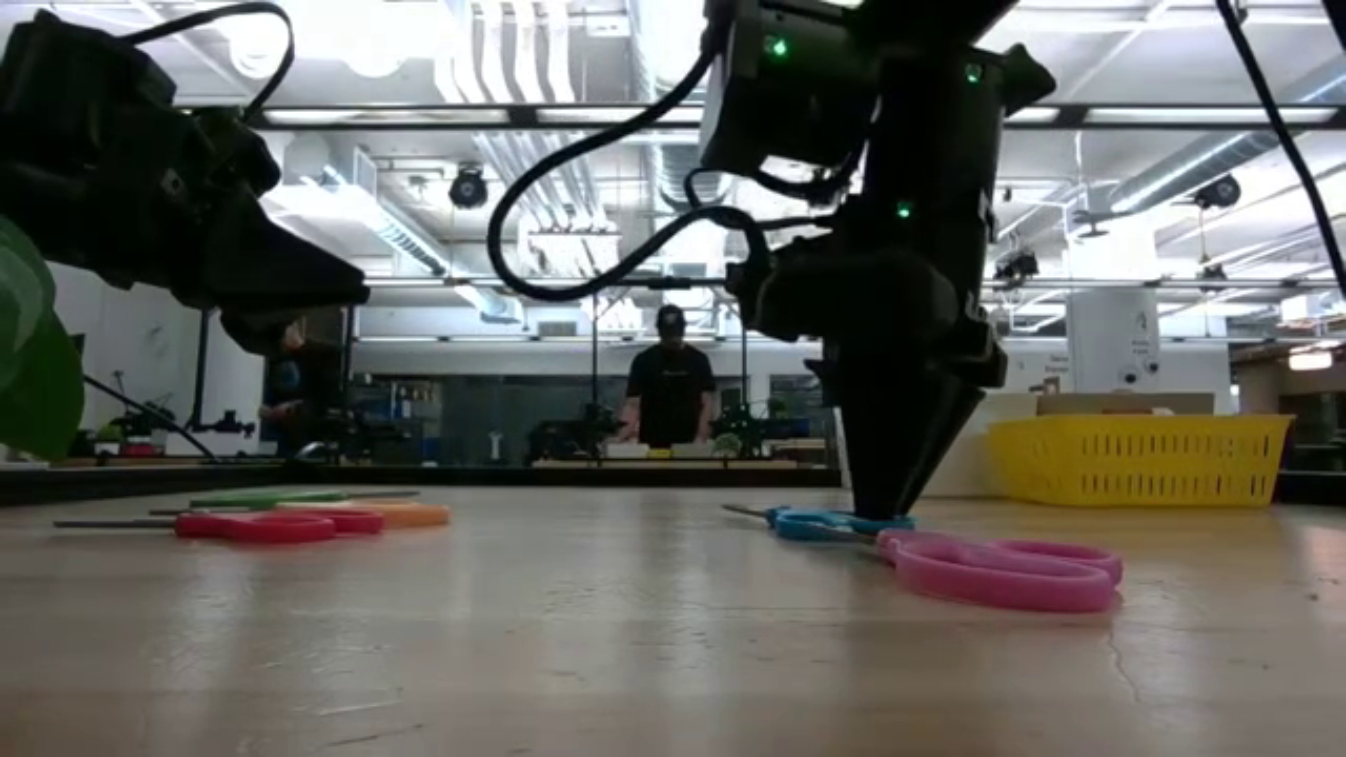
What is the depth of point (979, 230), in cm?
28.5
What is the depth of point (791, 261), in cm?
24.4
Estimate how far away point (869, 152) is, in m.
0.305
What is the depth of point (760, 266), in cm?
30.3
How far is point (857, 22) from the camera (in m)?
0.293
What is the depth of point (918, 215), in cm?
28.2
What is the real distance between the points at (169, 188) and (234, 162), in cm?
8.0
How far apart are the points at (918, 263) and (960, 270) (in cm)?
1.8
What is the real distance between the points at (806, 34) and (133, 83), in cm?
39.7
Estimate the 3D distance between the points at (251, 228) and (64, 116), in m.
0.117
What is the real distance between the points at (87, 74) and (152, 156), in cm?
12.8
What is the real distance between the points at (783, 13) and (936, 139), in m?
0.081
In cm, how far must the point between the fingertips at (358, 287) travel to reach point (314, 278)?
2.6
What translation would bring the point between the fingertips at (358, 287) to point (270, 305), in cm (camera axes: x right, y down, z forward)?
-5.4, 1.1, 0.1
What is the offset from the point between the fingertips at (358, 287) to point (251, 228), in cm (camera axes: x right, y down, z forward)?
-4.8, -3.0, -2.6
